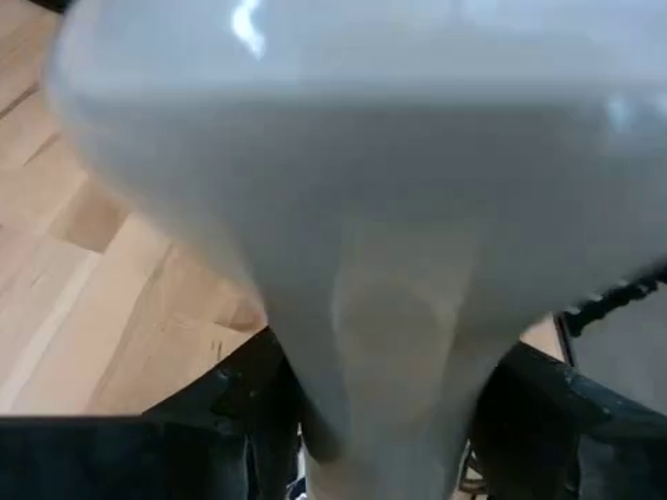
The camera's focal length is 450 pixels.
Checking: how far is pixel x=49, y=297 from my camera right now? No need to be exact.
~27 centimetres
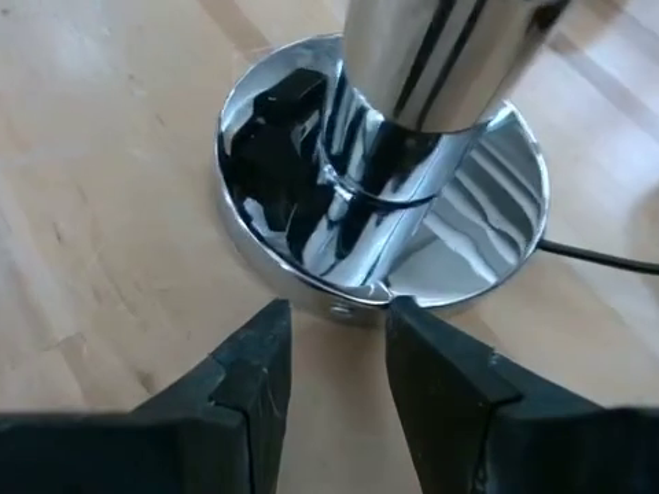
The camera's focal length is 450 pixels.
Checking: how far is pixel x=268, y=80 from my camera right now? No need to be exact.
~13 centimetres
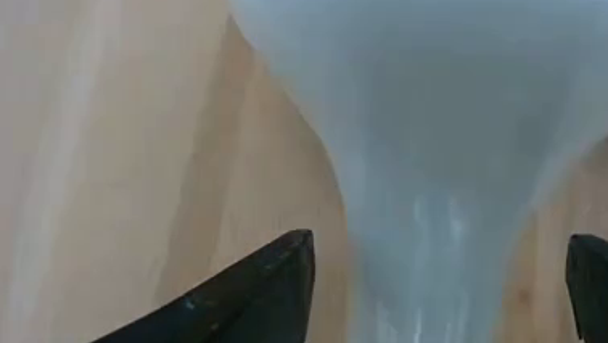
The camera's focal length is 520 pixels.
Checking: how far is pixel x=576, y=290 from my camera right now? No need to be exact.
~9 centimetres
